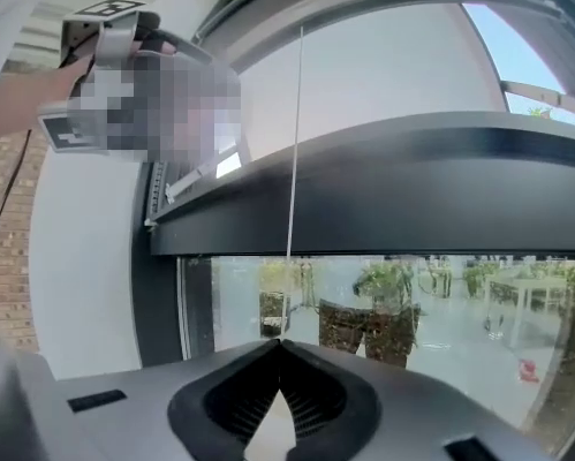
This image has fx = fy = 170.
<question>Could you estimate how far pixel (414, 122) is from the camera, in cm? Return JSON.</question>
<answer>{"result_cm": 9.6}</answer>
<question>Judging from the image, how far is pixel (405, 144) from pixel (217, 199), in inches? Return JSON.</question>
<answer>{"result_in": 8.0}</answer>
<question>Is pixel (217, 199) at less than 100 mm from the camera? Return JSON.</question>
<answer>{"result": false}</answer>
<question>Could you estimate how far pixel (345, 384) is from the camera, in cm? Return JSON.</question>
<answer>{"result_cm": 5.1}</answer>
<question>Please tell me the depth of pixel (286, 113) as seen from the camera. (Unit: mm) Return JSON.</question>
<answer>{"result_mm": 514}</answer>
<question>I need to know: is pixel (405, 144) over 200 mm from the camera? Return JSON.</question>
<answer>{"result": false}</answer>
